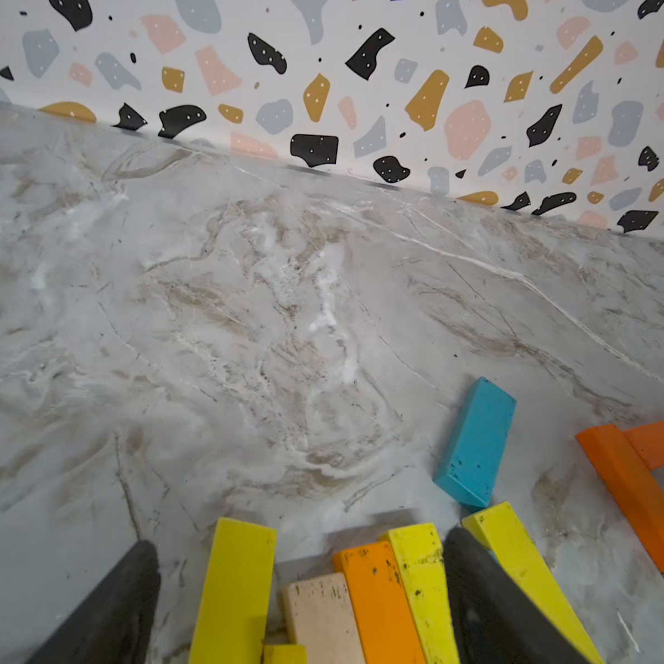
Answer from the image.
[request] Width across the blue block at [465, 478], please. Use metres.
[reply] 0.035 metres
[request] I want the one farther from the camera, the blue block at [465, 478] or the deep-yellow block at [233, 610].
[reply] the blue block
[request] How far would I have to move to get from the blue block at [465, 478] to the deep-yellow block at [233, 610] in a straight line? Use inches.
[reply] 5.9 inches
